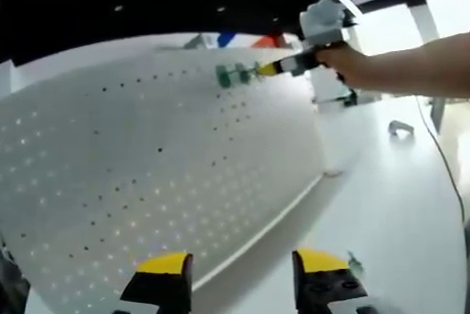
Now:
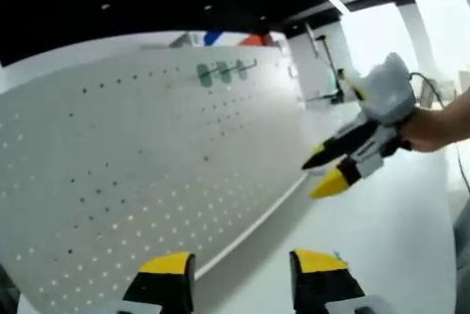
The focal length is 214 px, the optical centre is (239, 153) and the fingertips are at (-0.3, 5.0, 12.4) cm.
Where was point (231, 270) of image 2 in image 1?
[247, 268]
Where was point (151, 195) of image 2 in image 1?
[169, 193]
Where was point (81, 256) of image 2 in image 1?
[97, 253]
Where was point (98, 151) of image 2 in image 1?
[117, 151]
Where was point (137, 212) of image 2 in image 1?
[155, 210]
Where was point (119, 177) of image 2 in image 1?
[137, 175]
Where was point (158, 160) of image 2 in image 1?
[175, 159]
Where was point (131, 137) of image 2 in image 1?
[148, 137]
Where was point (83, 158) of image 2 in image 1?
[101, 156]
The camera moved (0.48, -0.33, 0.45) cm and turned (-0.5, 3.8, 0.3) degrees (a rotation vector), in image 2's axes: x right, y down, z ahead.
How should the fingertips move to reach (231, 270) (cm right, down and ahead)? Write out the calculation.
Same point in image 1: (247, 268)
Lens distortion: too large to triangulate
Depth by eye: about 31.9 cm
Right of the camera: about -1.2 cm
Down from the camera: about 19.5 cm
From the fingertips = (right, down, depth) - fingertips = (-1.2, 19.5, 31.9) - (-0.3, 5.0, 12.4) = (-0.9, 14.5, 19.5) cm
Between the fingers? no
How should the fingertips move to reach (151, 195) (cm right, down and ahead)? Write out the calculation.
Same point in image 1: (169, 193)
Lens distortion: small
Corrected for the turn = (169, 193) rotated by (0.5, -3.8, -0.3) degrees = (153, 192)
Parallax in y = 192 - 195 = -3 px, too small to triangulate
Depth by eye: about 28.0 cm
Right of the camera: about -12.4 cm
Down from the camera: about 5.9 cm
From the fingertips = (right, down, depth) - fingertips = (-12.4, 5.9, 28.0) - (-0.3, 5.0, 12.4) = (-12.1, 0.9, 15.6) cm
Between the fingers? no
